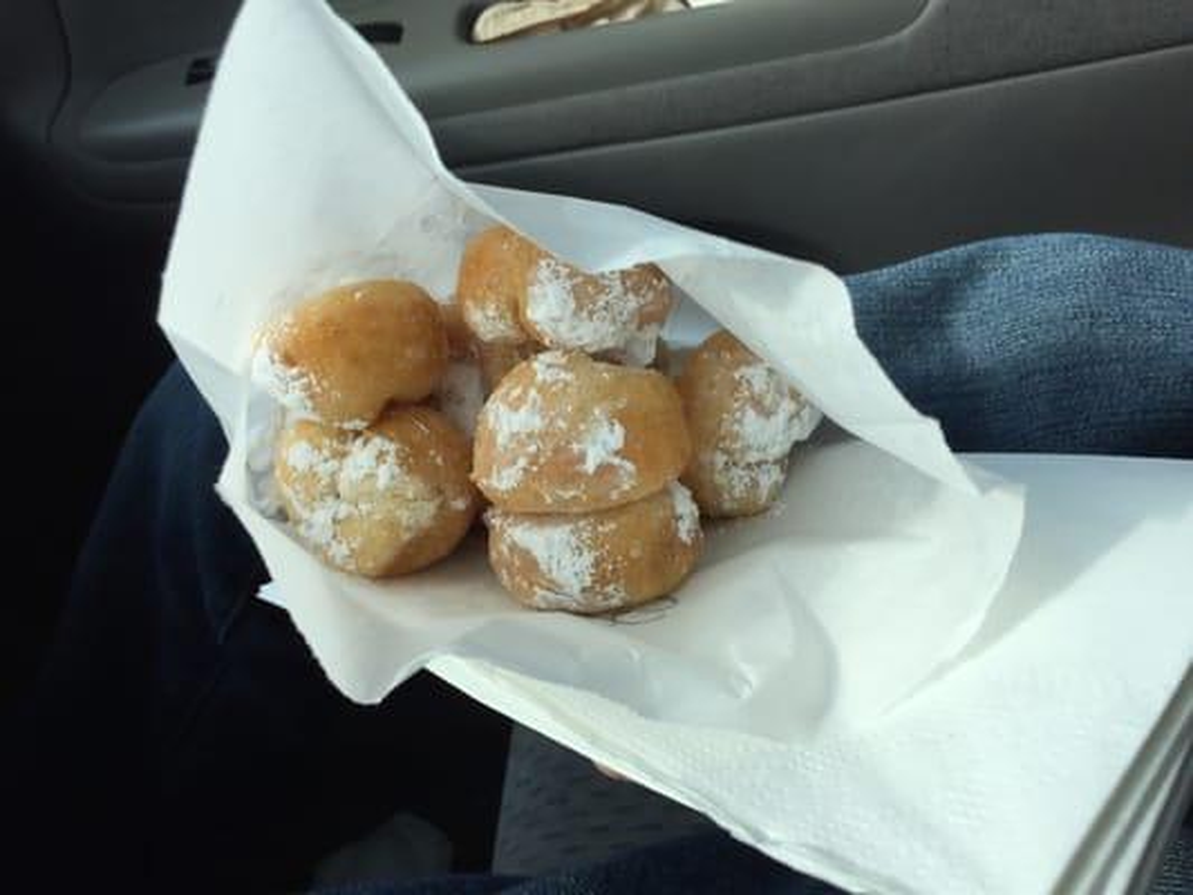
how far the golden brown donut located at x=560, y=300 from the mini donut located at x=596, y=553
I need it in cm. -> ~5.6 centimetres
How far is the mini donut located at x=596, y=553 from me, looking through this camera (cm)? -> 42.0 centimetres.
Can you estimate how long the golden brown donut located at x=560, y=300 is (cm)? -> Around 4.6 centimetres long.
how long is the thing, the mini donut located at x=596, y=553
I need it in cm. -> It measures roughly 4.6 centimetres.
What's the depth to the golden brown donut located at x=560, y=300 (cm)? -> The golden brown donut located at x=560, y=300 sits about 42.2 centimetres away.
